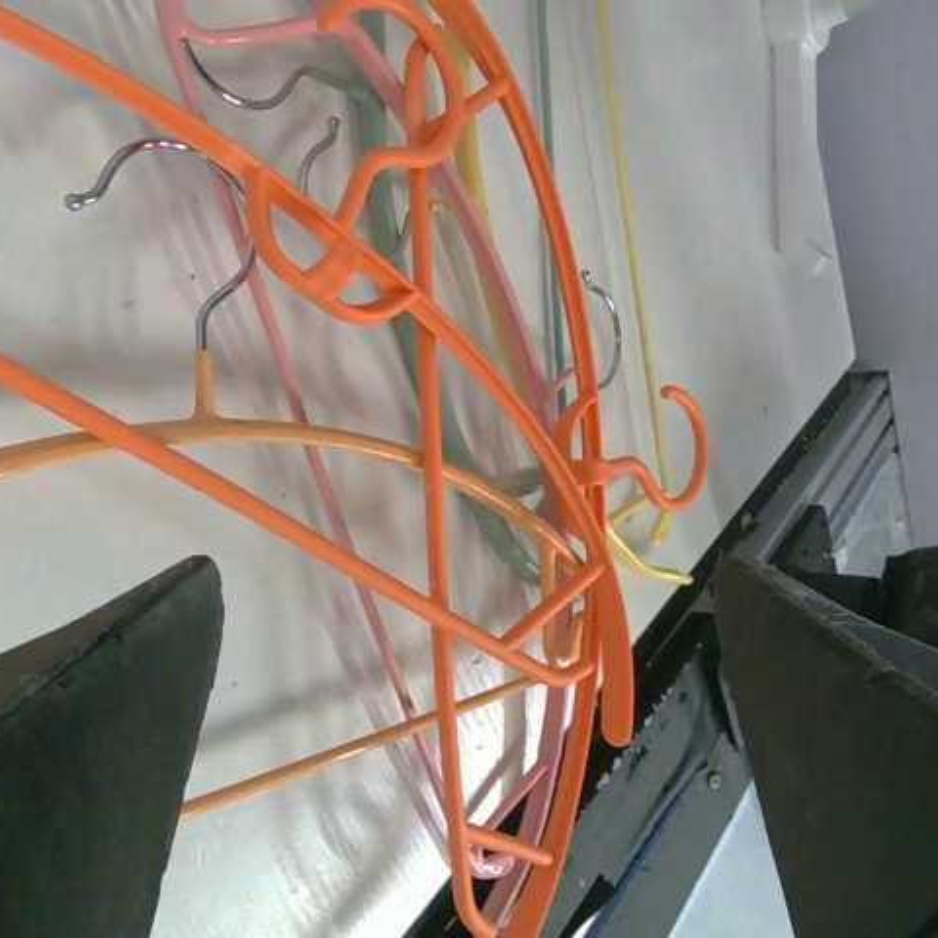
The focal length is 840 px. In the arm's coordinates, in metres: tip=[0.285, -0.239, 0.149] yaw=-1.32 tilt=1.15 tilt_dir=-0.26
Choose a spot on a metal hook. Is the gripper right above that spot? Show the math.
Metal hook: pixel (79, 200)
Spot straight below the gripper: (115, 549)
Gap right in the picture: about -0.019 m
Gap up in the picture: about 0.094 m
Picture right, in the arm's axes = (cos(yaw), sin(yaw)) = (cos(-1.32), sin(-1.32)) = (0.248, -0.969)
Picture up, in the arm's axes = (-sin(yaw), cos(yaw)) = (0.969, 0.248)
Move = gap right * picture right + gap up * picture up = -0.019 * (0.248, -0.969) + 0.094 * (0.969, 0.248) = (0.086, 0.042) m
New position = tip + move = (0.285, -0.239) + (0.086, 0.042) = (0.371, -0.197) m
Length of the move = sqrt(0.086^2 + 0.042^2) = 0.096 m
Lined up (within 0.02 m)? 0.096 >= 0.02, so no
